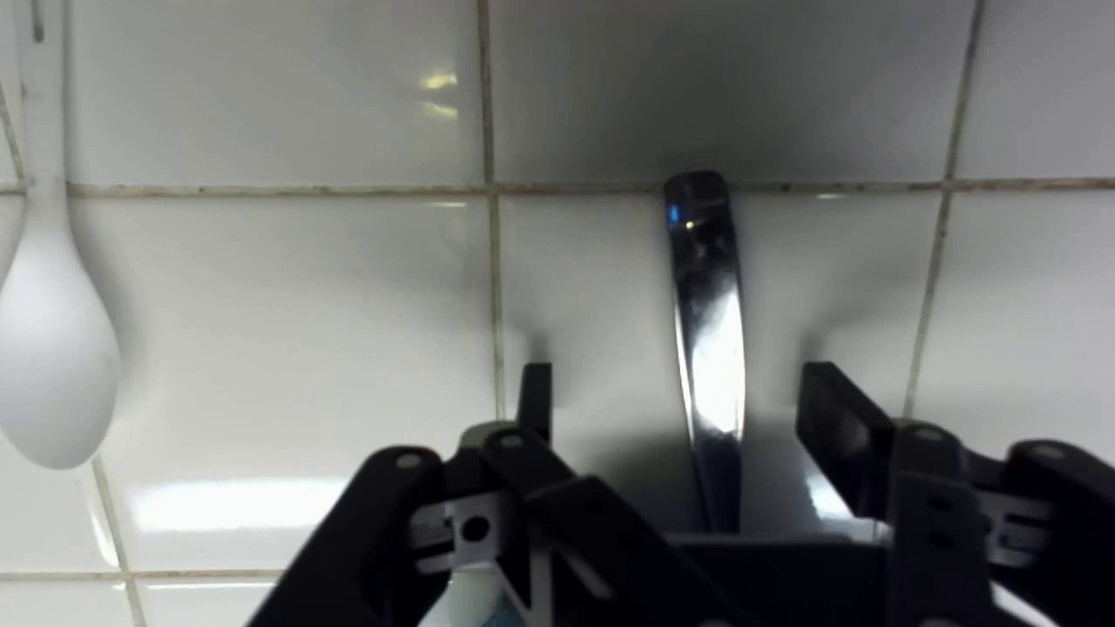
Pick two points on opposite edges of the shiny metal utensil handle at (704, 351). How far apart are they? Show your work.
Physical size: about 1.6 cm
Edge pixels: (678, 354), (743, 349)
Size in pixels = sqrt((743 - 678)^2 + (354 - 349)^2) = 65 px
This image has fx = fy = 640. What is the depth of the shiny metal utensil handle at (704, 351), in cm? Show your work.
Depth = focal length * physical size / size in pixels = 640 * 1.6 / 65 = 15.8 cm
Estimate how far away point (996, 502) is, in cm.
11.3
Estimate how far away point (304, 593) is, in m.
0.09
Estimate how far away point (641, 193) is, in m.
0.15
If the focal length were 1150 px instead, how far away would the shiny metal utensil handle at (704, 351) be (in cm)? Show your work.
Depth = focal length * physical size / size in pixels = 1150 * 1.6 / 65 = 28.3 cm
